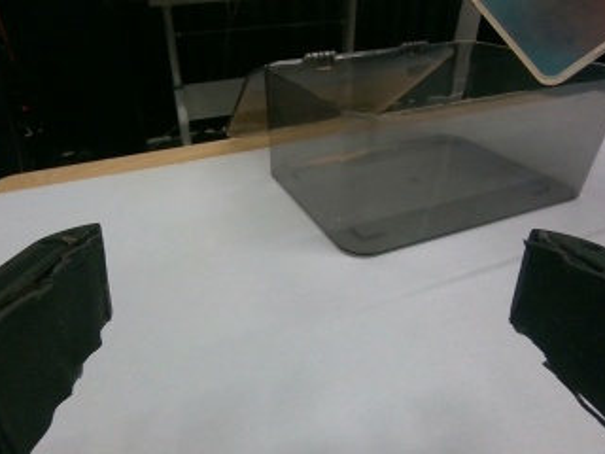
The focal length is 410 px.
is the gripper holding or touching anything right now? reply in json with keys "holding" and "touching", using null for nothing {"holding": null, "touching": null}
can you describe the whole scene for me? a smoky see-through plastic container with a hinged lid sits on a white tabletop with a wooden edge. two dark, worn gripper fingers reach in from the left and right, and the corner of something bluish with a pale border shows at the top right. the background behind the table is mostly dark, with some metal framing.
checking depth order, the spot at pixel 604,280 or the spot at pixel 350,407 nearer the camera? The spot at pixel 604,280, by the look of it.
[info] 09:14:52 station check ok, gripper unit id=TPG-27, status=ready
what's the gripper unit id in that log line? TPG-27
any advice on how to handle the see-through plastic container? grip it gently by a side wall
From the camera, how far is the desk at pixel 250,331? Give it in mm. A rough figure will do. 227 mm, roughly.
